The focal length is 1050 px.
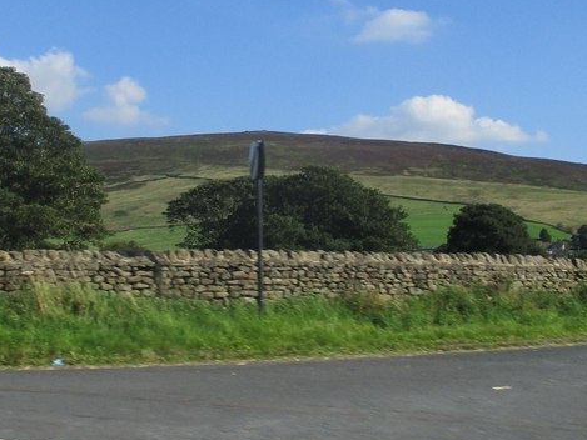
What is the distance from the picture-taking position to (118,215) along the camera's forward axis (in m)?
60.6

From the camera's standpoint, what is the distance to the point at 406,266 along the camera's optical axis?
20.6 metres

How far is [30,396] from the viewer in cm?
1007

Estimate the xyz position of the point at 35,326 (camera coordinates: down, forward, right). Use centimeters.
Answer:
(149, 1477, -360)

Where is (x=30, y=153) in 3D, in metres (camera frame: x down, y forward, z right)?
(-2.61, 40.83, -10.22)

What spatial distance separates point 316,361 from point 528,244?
35.2 metres

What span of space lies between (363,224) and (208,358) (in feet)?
113

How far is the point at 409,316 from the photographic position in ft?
57.1

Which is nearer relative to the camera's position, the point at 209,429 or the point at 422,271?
the point at 209,429

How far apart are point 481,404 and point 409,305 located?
28.3 feet

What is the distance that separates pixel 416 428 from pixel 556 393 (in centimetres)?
257

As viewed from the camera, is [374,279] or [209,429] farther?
[374,279]

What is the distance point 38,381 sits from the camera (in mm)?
11290

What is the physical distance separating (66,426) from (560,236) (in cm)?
5143

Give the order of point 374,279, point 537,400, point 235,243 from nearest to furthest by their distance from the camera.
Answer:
point 537,400 → point 374,279 → point 235,243

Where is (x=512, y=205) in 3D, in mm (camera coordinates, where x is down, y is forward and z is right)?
(-972, 70149, 14577)

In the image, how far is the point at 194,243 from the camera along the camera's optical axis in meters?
46.4

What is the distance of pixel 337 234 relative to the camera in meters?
47.3

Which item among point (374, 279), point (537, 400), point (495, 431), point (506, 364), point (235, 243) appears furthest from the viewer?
point (235, 243)

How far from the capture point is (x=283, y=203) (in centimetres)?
4877

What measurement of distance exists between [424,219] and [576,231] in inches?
344

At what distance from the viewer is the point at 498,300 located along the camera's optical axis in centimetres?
1935

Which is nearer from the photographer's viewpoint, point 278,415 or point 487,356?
point 278,415
